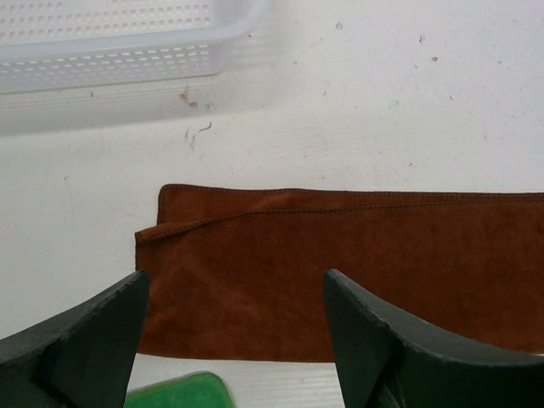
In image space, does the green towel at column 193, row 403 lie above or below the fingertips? The green towel at column 193, row 403 appears below the fingertips in the 2D image.
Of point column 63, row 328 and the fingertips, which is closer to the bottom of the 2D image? Point column 63, row 328 is nearer the bottom of the 2D image than the fingertips.
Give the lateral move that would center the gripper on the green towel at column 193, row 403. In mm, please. About 45 mm to the left.
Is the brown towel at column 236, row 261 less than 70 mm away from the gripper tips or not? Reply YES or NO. NO.
